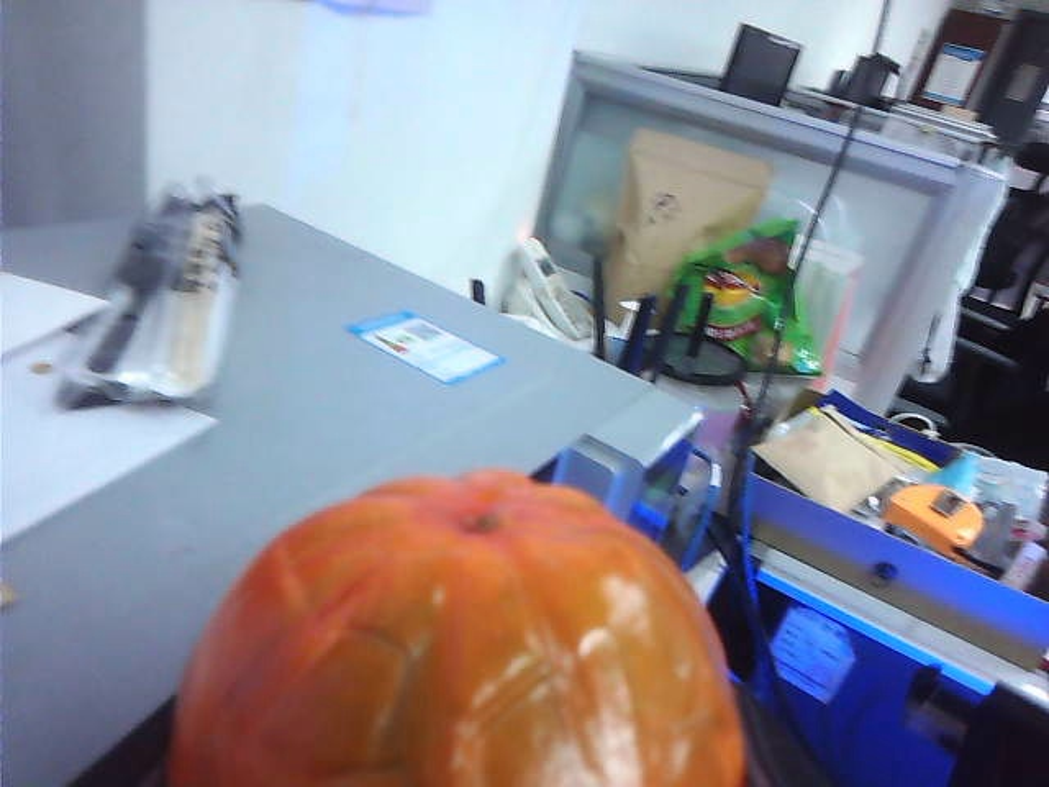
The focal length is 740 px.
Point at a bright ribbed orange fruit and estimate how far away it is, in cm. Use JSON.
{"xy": [479, 632], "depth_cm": 7.1}
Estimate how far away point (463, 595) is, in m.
0.074
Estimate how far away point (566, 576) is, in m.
0.079
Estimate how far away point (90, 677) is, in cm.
16.5
